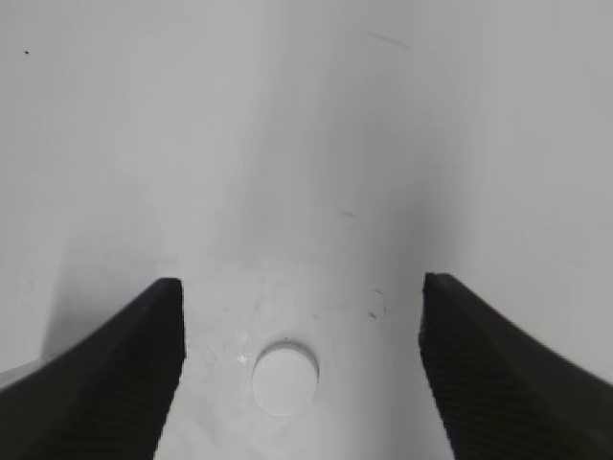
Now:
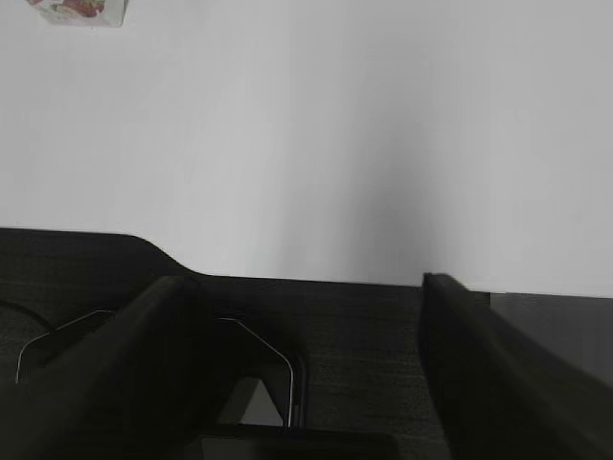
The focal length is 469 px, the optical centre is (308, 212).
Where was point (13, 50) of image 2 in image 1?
out of view
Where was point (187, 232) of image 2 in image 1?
out of view
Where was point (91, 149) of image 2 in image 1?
out of view
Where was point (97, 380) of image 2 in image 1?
on the gripper
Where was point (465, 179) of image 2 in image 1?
out of view
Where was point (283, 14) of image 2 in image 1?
[295, 435]
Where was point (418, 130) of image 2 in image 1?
out of view
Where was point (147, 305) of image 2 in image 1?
on the gripper
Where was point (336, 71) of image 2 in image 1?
out of view
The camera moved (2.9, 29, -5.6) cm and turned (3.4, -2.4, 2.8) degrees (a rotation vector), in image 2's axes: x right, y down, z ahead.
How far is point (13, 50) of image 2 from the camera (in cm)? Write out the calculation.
In image 1: out of view, so can't triangulate
Depth by eye ≈ 33.8 cm
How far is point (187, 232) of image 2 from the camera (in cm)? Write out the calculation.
In image 1: out of view, so can't triangulate
Depth by eye ≈ 31.4 cm
